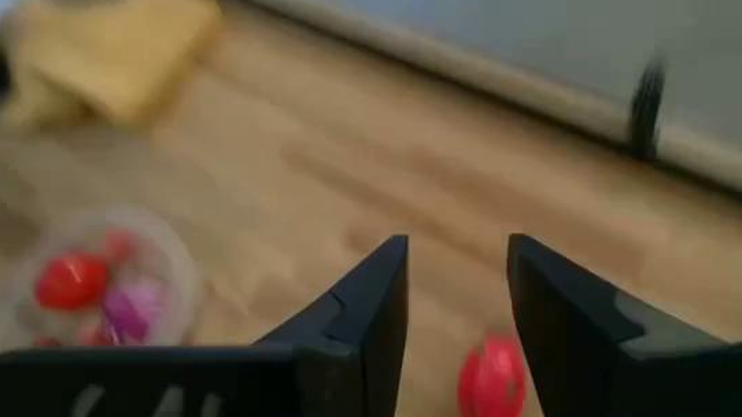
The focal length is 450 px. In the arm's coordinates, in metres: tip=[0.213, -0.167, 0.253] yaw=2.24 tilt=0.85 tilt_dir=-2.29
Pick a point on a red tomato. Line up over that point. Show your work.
Red tomato: at (73, 280)
Spot straight below the gripper: (503, 352)
Offset right in the image ≈ -0.365 m
Offset up in the image ≈ 0.062 m
Image right, in the arm's axes = (cos(yaw), sin(yaw)) = (cos(2.24), sin(2.24)) = (-0.620, 0.784)
Image up, in the arm's axes = (-sin(yaw), cos(yaw)) = (-0.784, -0.620)
Move = offset right × image right + offset up × image up = -0.365 × (-0.620, 0.784) + 0.062 × (-0.784, -0.620) = (0.178, -0.325) m
Goal = tip + move = (0.213, -0.167) + (0.178, -0.325) = (0.391, -0.492) m
Length of the move = √(0.178² + (-0.325)²) = 0.371 m
Lined up to begin with (within 0.02 m)? 0.371 ≥ 0.02, so no
